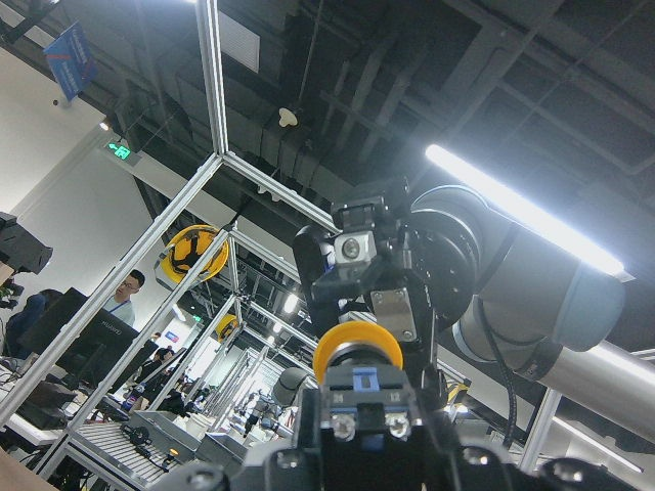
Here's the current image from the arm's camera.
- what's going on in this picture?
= it's a tilted, upward view of an indoor robot workspace with a robot arm close to the camera, metal frames with yellow hard hats hanging on them, and people by computer monitors in the background.
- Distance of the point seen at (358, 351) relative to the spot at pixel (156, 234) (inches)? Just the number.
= 47.0
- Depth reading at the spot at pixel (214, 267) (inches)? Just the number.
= 80.4
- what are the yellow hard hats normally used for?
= protecting people's heads
